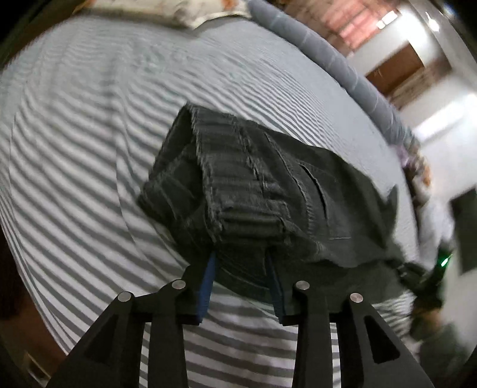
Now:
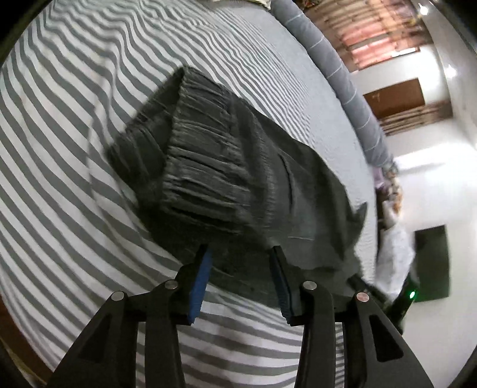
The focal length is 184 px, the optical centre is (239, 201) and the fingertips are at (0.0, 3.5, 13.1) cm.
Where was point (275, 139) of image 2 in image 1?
[291, 151]
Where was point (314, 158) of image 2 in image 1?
[332, 158]
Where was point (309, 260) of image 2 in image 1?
[352, 258]
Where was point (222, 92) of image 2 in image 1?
[231, 121]
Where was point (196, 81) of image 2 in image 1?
[204, 117]
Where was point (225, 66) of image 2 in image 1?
[226, 91]
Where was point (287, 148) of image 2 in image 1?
[304, 156]
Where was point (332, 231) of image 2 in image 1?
[367, 224]
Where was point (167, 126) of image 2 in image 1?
[188, 165]
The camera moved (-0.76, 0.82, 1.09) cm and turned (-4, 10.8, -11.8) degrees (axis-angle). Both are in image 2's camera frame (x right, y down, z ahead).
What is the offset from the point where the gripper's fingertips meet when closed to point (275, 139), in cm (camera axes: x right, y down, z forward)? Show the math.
Same point in image 1: (291, 151)
Lens distortion: small
With the camera's turn undone = (291, 151) rotated by (4, -10.8, 11.8) degrees = (266, 147)
Parallax in x = 266 - 275 = -9 px, too small to triangulate
Estimated depth ≈ 23.8 cm
Right of the camera ≈ 5.0 cm
Down from the camera ≈ -8.4 cm
From the fingertips = (right, down, depth) - fingertips = (5.0, -8.4, 23.8) - (0.0, 3.5, 13.1) = (5.0, -11.9, 10.7) cm
Between the fingers? no
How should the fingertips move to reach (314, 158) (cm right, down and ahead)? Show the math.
Same point in image 1: (332, 158)
Lens distortion: too large to triangulate
Estimated depth ≈ 27.4 cm
Right of the camera ≈ 12.1 cm
Down from the camera ≈ -7.0 cm
From the fingertips = (right, down, depth) - fingertips = (12.1, -7.0, 27.4) - (0.0, 3.5, 13.1) = (12.1, -10.5, 14.3) cm
Between the fingers? no
